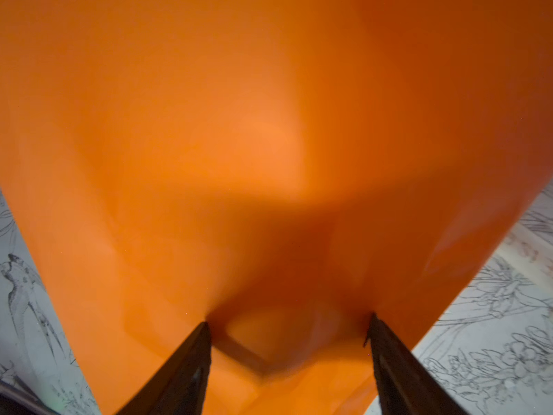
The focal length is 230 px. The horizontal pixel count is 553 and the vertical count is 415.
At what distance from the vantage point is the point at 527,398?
0.483ft

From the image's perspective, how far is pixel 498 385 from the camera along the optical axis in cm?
15.2

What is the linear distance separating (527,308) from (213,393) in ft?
0.67

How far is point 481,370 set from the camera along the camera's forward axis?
0.15 meters

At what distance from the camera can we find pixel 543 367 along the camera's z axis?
0.468 ft

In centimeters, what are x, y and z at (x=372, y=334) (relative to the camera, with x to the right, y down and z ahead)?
(3.8, 4.6, 9.0)

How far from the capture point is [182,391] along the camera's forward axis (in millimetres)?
73

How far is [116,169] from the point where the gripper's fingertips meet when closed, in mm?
82

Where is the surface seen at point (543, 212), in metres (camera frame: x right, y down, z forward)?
(0.166, 0.003, 0.135)

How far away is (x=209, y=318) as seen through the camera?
11.7 centimetres

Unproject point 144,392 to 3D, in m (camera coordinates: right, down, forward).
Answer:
(-0.035, 0.046, 0.066)

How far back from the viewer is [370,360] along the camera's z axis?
137 mm

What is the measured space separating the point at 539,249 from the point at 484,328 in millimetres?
59

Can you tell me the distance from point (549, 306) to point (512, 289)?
21 mm

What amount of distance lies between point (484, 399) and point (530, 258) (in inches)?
3.81

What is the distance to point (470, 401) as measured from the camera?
159 mm

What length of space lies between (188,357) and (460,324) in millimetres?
177

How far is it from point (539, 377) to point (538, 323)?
0.03 m

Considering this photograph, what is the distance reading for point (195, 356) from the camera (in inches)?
3.15
